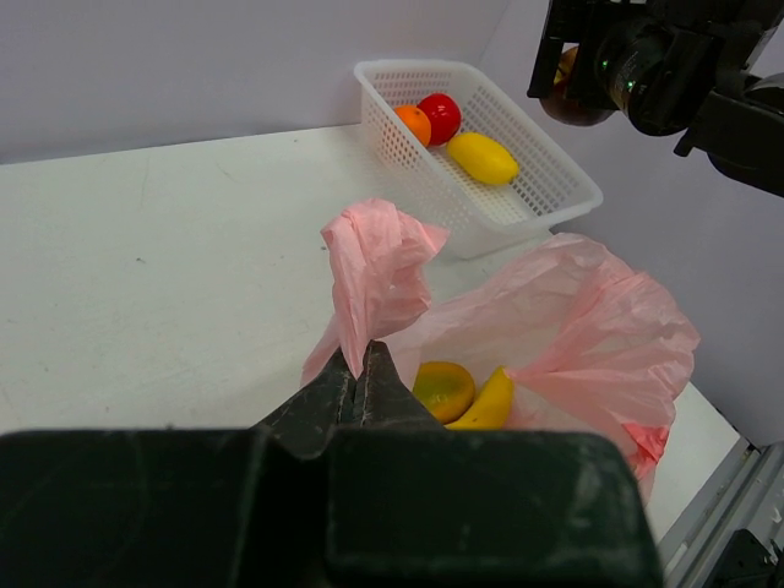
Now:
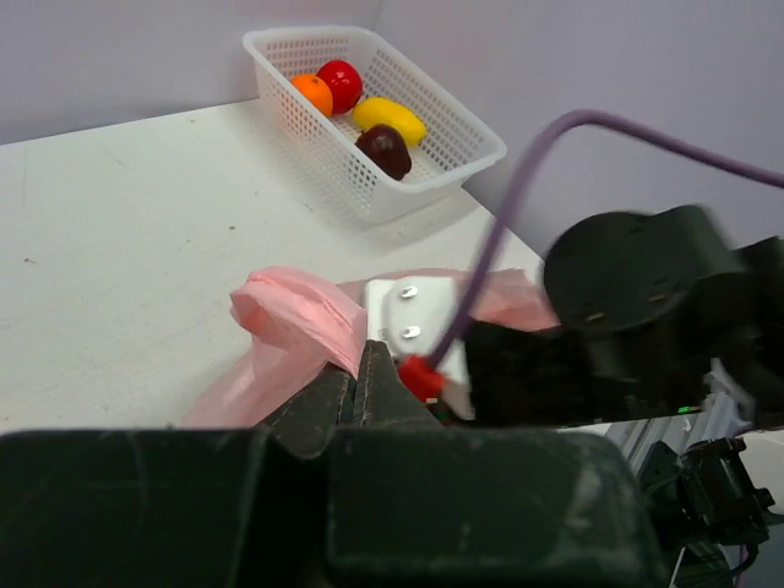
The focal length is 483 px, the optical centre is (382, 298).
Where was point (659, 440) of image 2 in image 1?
[744, 527]
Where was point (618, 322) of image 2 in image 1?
moved
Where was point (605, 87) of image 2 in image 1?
hidden
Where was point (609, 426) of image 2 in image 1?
[687, 503]
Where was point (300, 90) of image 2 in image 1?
[403, 119]
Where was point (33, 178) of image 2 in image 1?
[152, 183]
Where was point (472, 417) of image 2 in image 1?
hidden
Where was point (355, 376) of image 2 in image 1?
on the gripper
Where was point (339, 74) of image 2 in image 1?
[440, 107]
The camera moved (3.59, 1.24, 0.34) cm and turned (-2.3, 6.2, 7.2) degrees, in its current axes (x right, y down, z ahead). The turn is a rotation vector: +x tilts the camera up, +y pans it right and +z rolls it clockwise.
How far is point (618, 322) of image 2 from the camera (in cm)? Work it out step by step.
In image 1: it moved, so can't triangulate
Depth: about 17.5 cm
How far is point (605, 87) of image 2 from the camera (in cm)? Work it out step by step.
In image 1: hidden, so can't triangulate
Depth: about 64.0 cm
